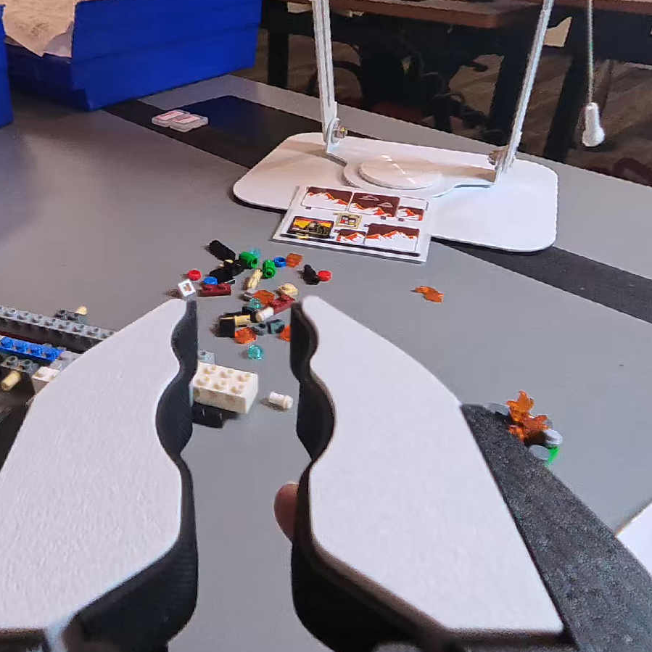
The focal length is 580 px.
Input: Camera distance of the blue bin seen at 146,38? A rough figure will do.
Output: It's about 60 centimeters away.
Input: Next, the distance between the lego build seen at 2,344 and pixel 233,481. A rough figure will do.
Output: Roughly 13 centimeters.
Input: What distance separates the lego build seen at 2,344 from the camera? A rough figure will do.
Output: Maybe 25 centimeters.
Input: At what distance from the camera does pixel 232,191 appear? A rough figure will do.
Output: Approximately 45 centimeters.
Input: Looking at this photo, is pixel 10,63 or pixel 512,224 farther from where the picture was taken?
Output: That's pixel 10,63.
Input: Could you tell me how far apart pixel 649,492 and the blue bin seen at 146,38 really are? A rough figure will do.
Output: approx 60 centimeters
